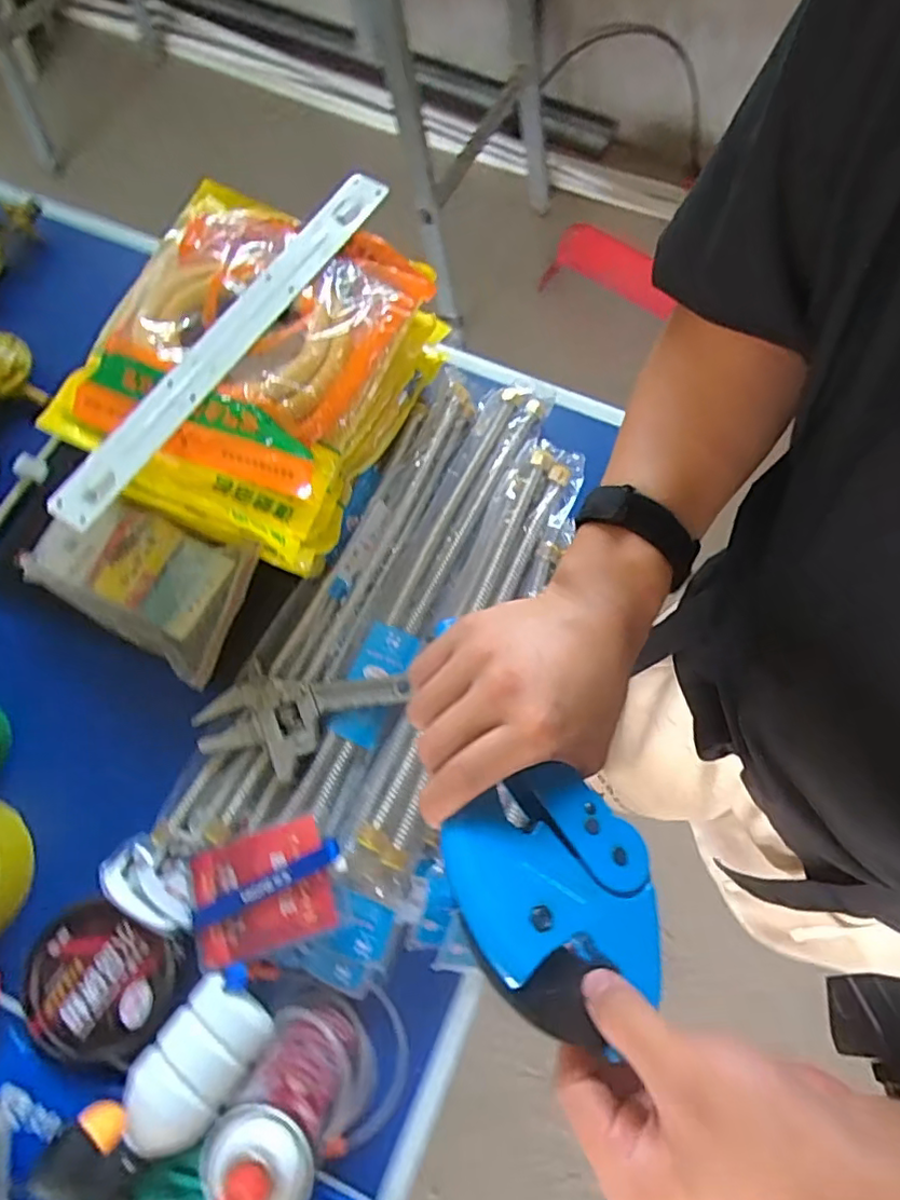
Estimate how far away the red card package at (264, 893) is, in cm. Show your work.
Edges: (312, 817), (203, 969)
True size: about 15.3 cm
Size in pixels = sqrt((312 - 203)^2 + (969 - 817)^2) = 187 px
Focal length: about 630 px
Distance from the camera = focal length * true size / size in pixels = 630 * 15.3 / 187 = 51.5 cm
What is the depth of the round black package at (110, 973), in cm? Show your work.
Edges: (132, 919), (68, 1066)
True size: about 13.0 cm
Size in pixels = sqrt((132 - 68)^2 + (1066 - 919)^2) = 160 px
Distance from the camera = focal length * true size / size in pixels = 630 * 13.0 / 160 = 51.2 cm
